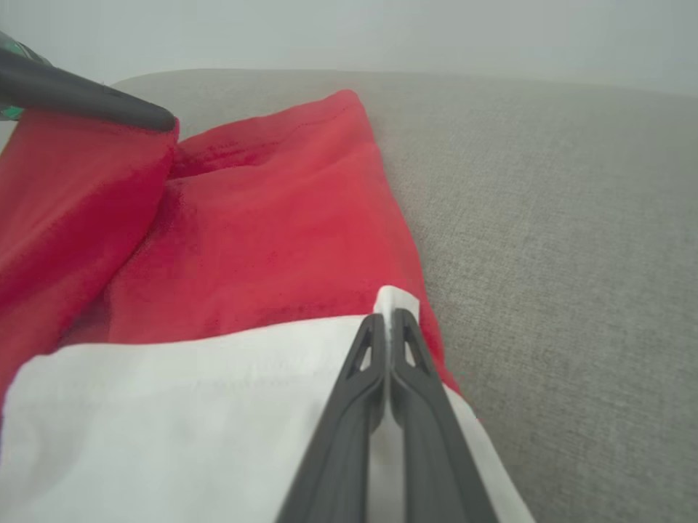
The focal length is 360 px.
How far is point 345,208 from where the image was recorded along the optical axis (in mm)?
172

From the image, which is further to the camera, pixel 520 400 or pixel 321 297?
pixel 321 297

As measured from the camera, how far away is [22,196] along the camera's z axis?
0.537 ft

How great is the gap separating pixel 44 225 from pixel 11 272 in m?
0.022

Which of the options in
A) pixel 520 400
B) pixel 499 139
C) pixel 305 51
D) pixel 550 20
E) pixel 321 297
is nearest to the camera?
pixel 520 400

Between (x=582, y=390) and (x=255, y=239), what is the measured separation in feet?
0.482

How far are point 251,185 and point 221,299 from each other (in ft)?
0.255

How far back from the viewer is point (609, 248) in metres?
0.139

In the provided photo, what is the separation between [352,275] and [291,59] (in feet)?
1.871

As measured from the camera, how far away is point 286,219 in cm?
18.0

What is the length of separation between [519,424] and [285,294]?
9.6 centimetres

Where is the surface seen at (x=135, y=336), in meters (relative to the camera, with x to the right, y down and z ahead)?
(-0.086, 0.031, 0.150)

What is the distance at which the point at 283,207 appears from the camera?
185mm

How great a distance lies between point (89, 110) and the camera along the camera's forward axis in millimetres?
184

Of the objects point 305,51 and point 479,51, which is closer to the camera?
point 479,51

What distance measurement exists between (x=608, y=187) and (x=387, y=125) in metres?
0.147

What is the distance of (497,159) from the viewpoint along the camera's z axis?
0.200 m

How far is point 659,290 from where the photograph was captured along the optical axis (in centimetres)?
12.0

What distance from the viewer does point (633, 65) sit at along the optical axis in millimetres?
344

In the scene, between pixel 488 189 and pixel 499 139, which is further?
pixel 499 139

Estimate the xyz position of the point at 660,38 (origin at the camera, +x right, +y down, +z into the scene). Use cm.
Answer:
(29.3, -21.3, 31.9)

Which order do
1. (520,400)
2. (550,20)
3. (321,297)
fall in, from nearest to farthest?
(520,400) → (321,297) → (550,20)

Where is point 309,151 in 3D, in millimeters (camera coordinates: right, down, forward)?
(-23, -63, 215)
